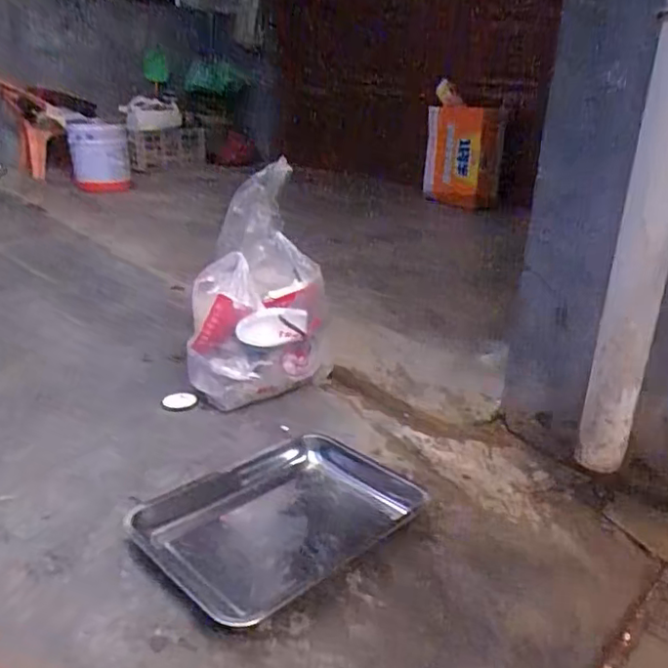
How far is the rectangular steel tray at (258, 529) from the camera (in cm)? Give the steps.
Endpoints: (173, 584), (369, 456)
Actual size ≈ 35.1 cm
Size in the image = √((369 − 173)² + (584 − 456)²) = 234 px
Focal length ≈ 620 px
Distance = focal length × actual size / size in the image = 620 × 35.1 / 234 = 93.0 cm
